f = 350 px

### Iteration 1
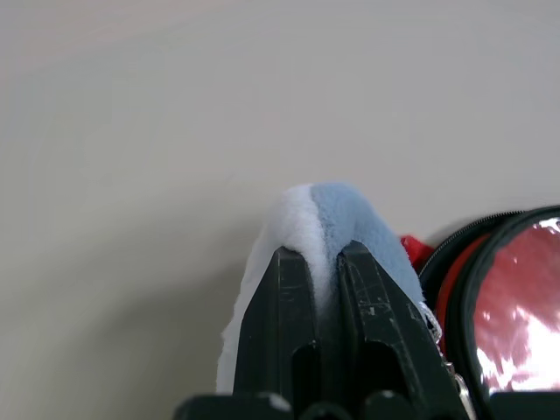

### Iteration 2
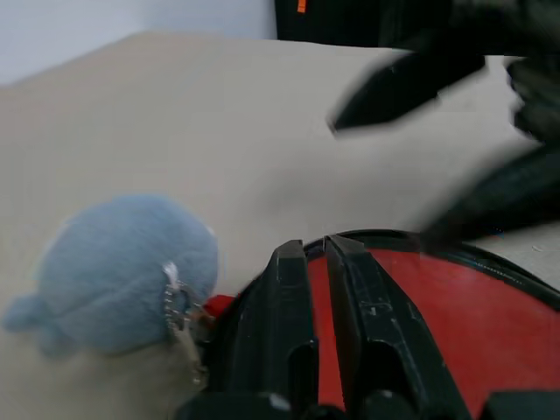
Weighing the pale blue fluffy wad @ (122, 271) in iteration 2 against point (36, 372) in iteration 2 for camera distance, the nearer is the pale blue fluffy wad @ (122, 271) in iteration 2.
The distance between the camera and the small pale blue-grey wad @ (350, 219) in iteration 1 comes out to 9.7 cm.
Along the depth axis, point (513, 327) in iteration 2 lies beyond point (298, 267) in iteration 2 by 8.1 cm.
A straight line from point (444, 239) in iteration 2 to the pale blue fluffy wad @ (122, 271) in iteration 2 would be 12.5 cm long.
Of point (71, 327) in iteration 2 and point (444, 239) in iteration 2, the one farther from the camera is point (71, 327) in iteration 2.
